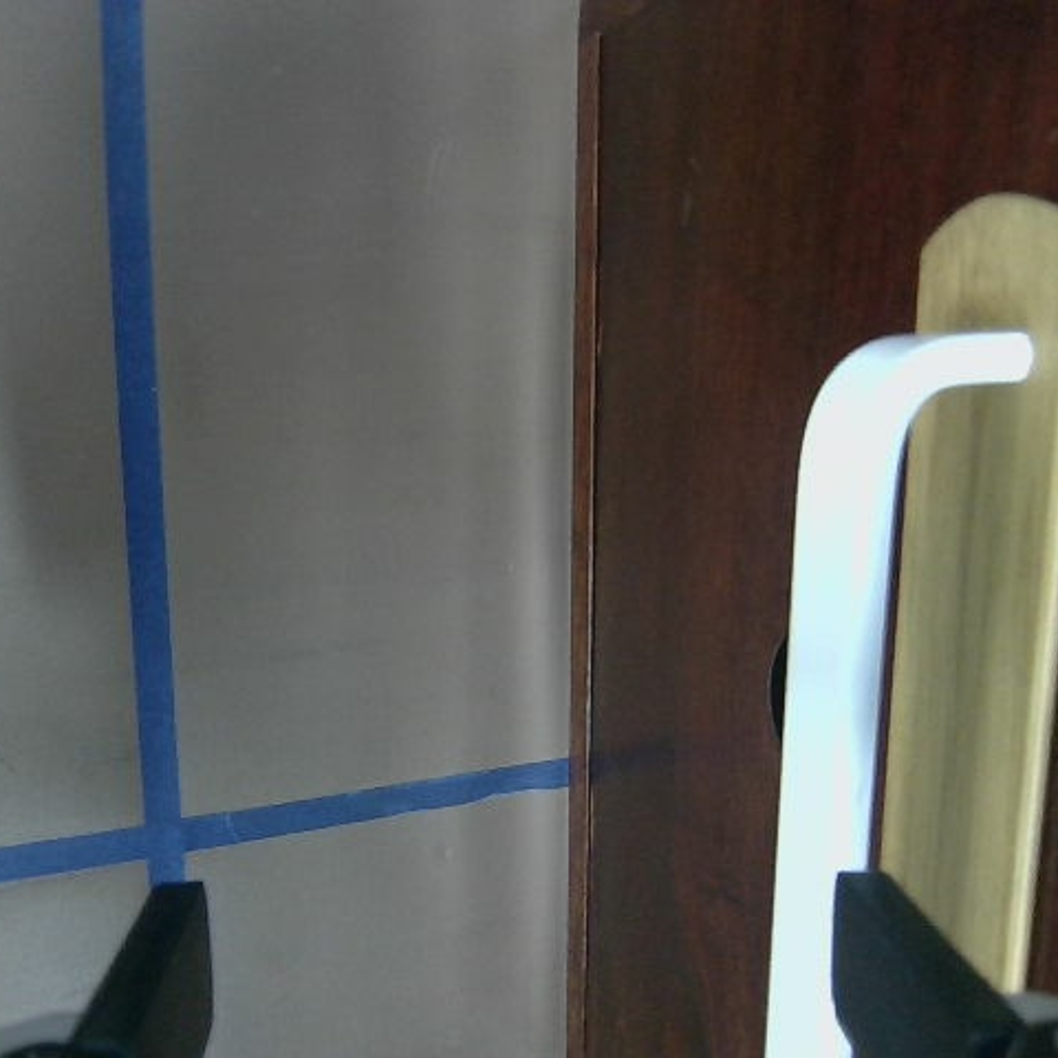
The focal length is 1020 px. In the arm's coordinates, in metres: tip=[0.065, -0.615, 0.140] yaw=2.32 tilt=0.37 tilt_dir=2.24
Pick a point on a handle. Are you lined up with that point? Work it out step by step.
Handle: at (884, 380)
Where the gripper would land: (300, 671)
Offset right in the picture ≈ 0.051 m
Offset up in the picture ≈ 0.080 m
Picture right, in the arm's axes = (cos(yaw), sin(yaw)) = (cos(2.32), sin(2.32)) = (-0.681, 0.732)
Picture up, in the arm's axes = (-sin(yaw), cos(yaw)) = (-0.732, -0.681)
Move = offset right * picture right + offset up * picture up = 0.051 * (-0.681, 0.732) + 0.080 * (-0.732, -0.681) = (-0.093, -0.017) m
Goal = tip + move = (0.065, -0.615) + (-0.093, -0.017) = (-0.028, -0.632) m
Distance to move = sqrt((-0.093)^2 + (-0.017)^2) = 0.095 m
Lined up (within 0.02 m)? 0.095 >= 0.02, so no
